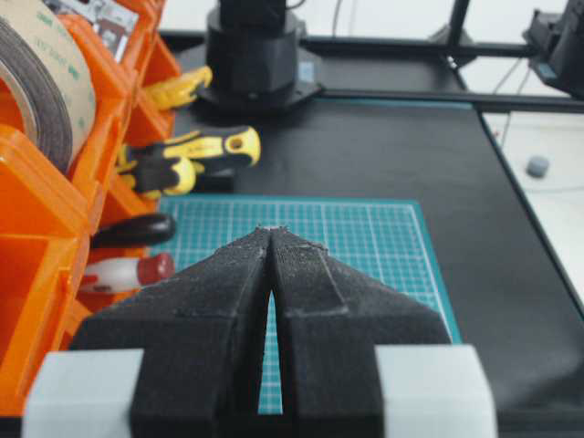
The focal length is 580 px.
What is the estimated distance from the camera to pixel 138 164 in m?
0.38

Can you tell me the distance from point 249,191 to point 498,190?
28.3 centimetres

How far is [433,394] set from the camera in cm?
6.6

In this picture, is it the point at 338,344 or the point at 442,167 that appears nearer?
the point at 338,344

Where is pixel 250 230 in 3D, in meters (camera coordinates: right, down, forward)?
(-0.031, 0.015, 0.579)

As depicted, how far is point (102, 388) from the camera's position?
68 millimetres

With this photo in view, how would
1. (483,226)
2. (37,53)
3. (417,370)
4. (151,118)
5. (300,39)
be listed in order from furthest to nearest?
(300,39)
(483,226)
(151,118)
(37,53)
(417,370)

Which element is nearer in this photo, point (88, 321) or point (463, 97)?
point (88, 321)

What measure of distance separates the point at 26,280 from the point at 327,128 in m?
0.54

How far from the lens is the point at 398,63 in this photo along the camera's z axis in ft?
2.90

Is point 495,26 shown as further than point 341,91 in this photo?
Yes

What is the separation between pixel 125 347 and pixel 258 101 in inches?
26.35

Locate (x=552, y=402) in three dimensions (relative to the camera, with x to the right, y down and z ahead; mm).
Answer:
(214, 148, 456)

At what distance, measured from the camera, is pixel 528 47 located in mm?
923

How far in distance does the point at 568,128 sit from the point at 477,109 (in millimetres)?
1439

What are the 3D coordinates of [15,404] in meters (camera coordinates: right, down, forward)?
(-0.077, 0.055, 0.168)

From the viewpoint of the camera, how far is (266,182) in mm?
640

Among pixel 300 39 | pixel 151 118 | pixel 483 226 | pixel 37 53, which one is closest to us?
pixel 37 53

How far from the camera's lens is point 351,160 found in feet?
2.24

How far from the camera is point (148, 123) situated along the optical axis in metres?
0.43

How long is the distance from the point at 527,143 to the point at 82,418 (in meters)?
2.06

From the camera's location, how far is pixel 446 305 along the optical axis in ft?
1.72

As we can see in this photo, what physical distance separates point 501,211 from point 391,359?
603 mm
